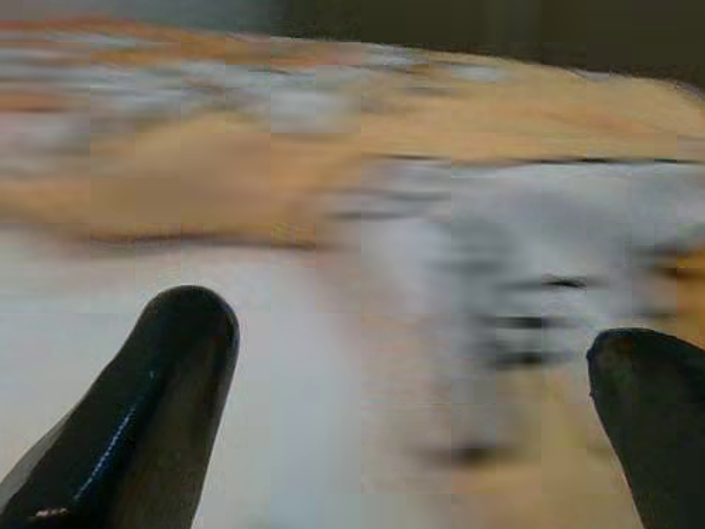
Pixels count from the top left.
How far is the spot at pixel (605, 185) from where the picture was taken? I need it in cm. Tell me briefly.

That's 30.3 centimetres.

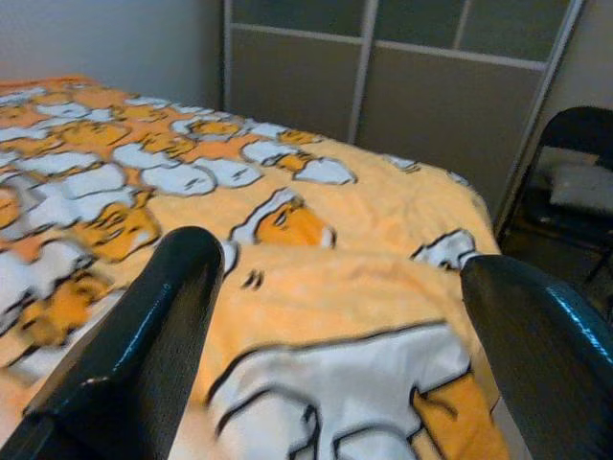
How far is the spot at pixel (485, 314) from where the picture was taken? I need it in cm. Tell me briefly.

That's 9.4 centimetres.

